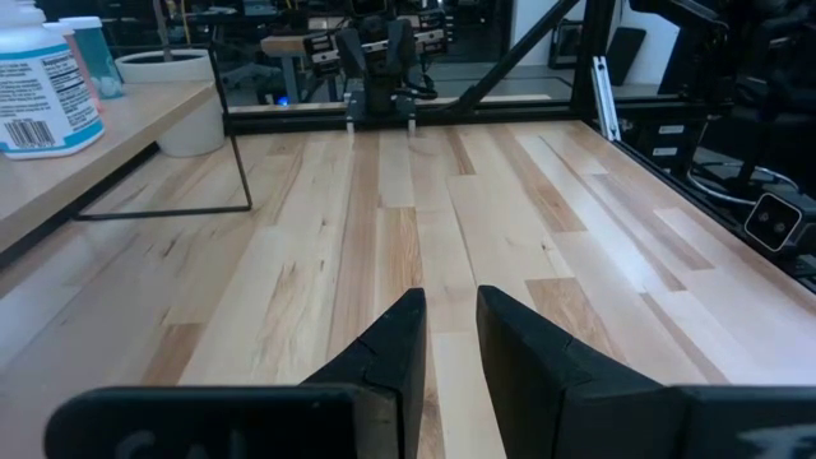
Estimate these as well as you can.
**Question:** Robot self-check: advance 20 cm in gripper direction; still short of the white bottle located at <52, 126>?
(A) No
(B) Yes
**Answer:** (A)

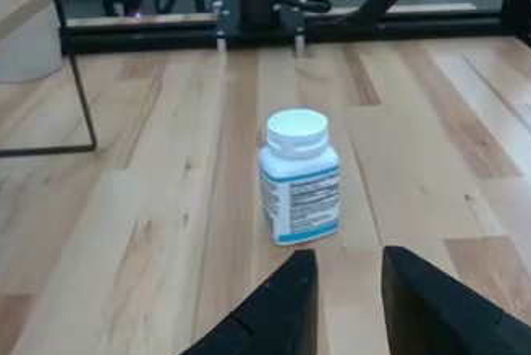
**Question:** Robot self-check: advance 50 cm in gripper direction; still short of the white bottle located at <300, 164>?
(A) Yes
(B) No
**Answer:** (B)

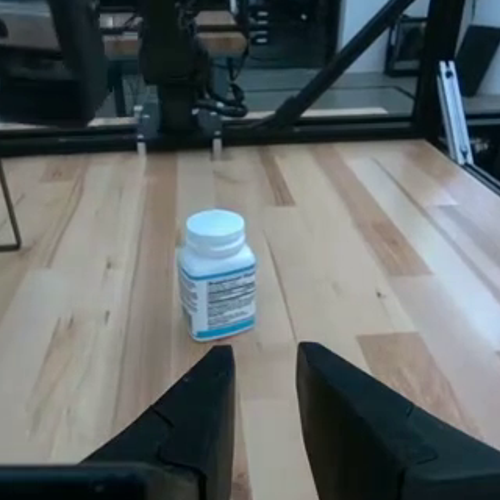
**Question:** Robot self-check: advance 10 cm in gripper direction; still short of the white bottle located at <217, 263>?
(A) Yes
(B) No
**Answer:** (A)

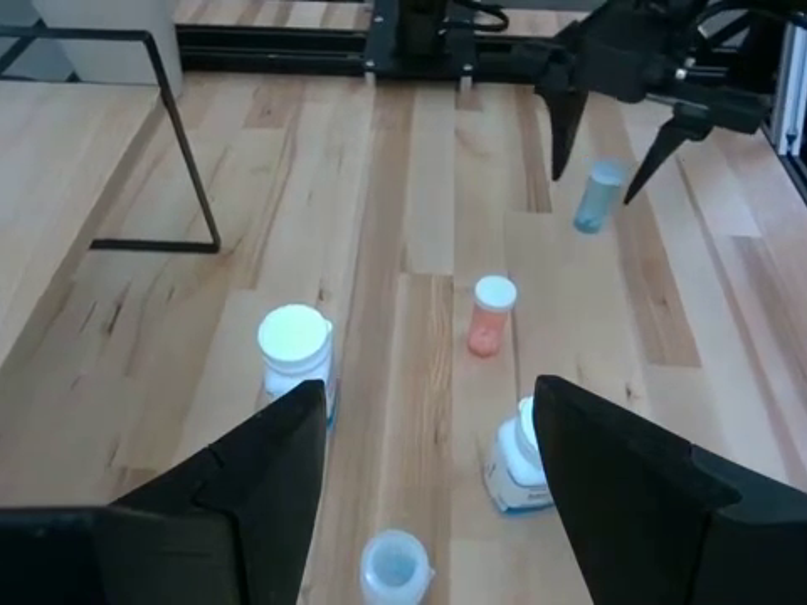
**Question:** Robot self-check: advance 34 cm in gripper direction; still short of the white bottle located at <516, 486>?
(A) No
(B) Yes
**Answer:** (A)

